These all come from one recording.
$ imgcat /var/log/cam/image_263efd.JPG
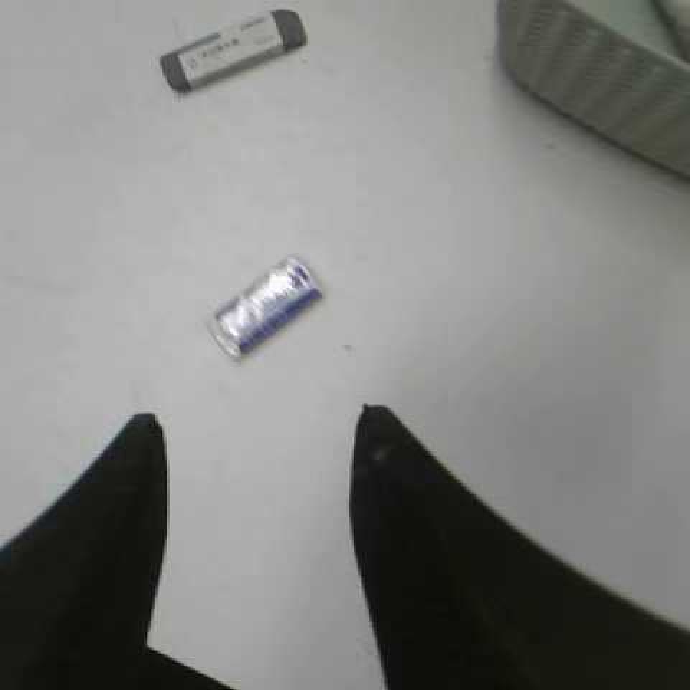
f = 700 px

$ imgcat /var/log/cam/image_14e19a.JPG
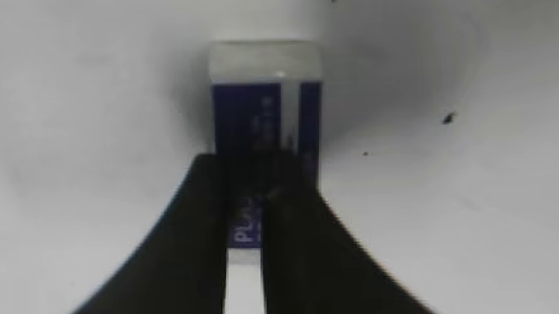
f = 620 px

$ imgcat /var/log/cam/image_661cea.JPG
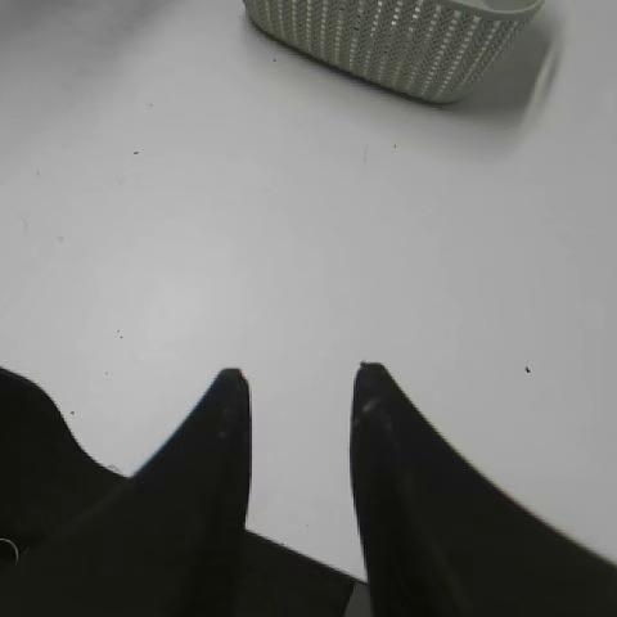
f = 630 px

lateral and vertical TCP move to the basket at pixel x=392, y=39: 5.9 cm to the right / 4.9 cm up.
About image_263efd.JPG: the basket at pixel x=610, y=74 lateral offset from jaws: 11.7 cm to the right.
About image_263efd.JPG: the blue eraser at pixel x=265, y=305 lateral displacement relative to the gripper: 0.5 cm to the right.
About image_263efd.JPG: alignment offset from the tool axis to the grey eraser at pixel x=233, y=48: 0.7 cm to the left / 5.2 cm up.
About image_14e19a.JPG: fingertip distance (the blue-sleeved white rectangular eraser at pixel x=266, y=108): 2.2 cm.
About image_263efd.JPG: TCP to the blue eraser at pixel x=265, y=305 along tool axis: 18.2 cm.
